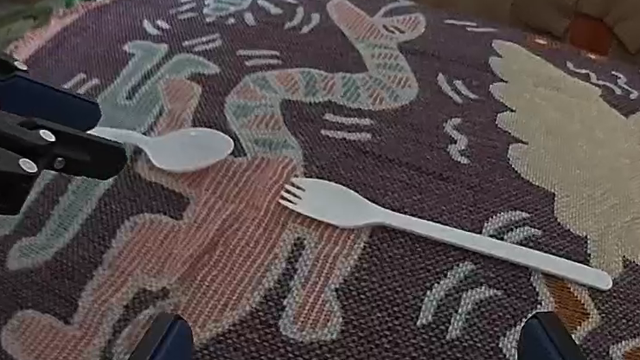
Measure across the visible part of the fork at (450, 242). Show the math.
Real size ≈ 17.3 cm
Endpoints: (284, 188), (592, 289)
Size in pixels = √((592 - 284)² + (289 - 188)²) = 324 px
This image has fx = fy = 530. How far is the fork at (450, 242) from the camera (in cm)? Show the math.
Depth = focal length · real size / size in pixels = 530 · 17.3 / 324 = 28.3 cm
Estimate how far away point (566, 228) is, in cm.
28.6
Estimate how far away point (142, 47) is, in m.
0.403
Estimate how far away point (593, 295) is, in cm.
25.1
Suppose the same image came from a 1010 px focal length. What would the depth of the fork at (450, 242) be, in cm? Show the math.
Depth = focal length · real size / size in pixels = 1010 · 17.3 / 324 = 53.9 cm
